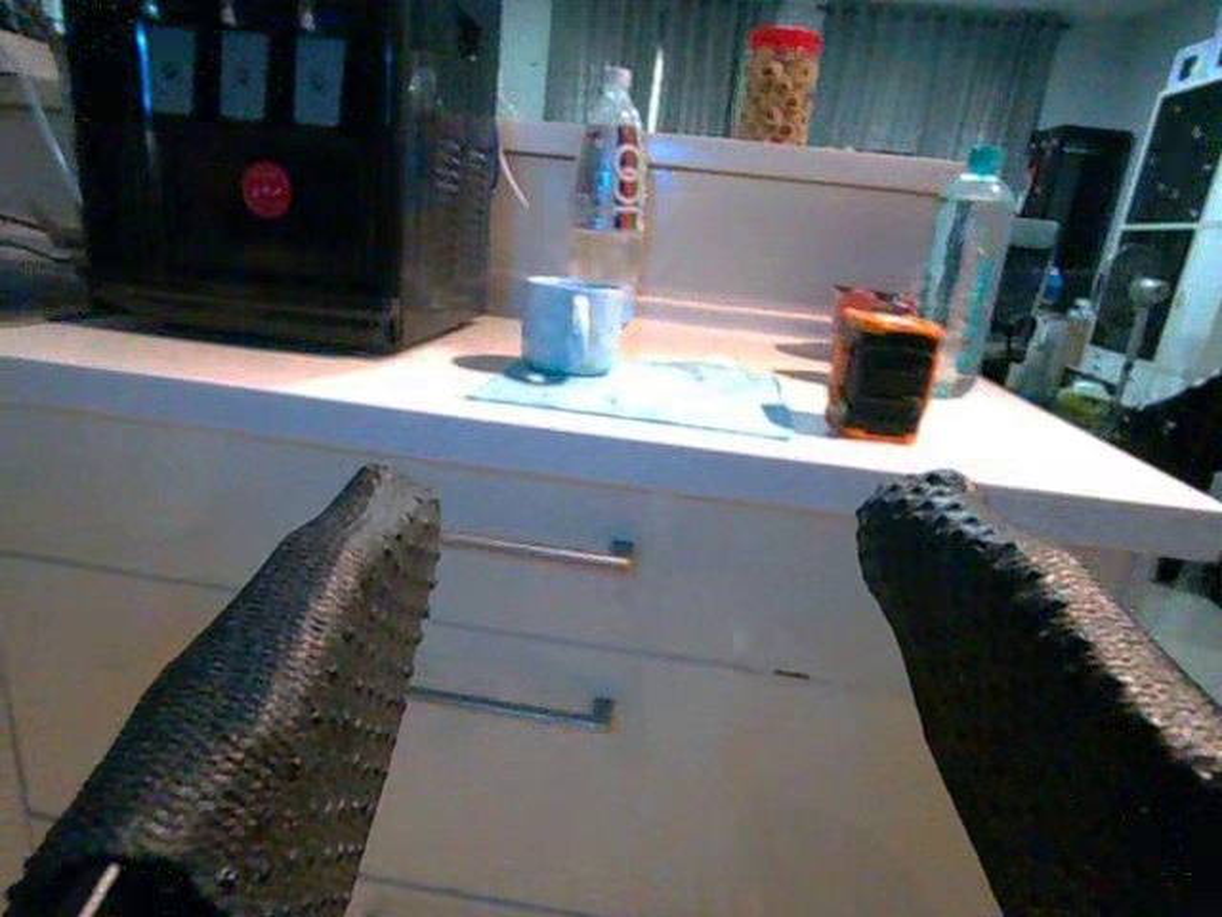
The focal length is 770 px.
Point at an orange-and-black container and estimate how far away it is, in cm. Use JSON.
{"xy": [884, 375], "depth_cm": 50.0}
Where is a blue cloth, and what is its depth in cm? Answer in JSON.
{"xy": [650, 394], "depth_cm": 57.3}
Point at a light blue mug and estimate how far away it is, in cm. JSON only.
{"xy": [571, 327], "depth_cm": 59.5}
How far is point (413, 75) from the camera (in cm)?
59.3
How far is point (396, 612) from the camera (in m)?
0.083
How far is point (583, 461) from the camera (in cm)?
46.9
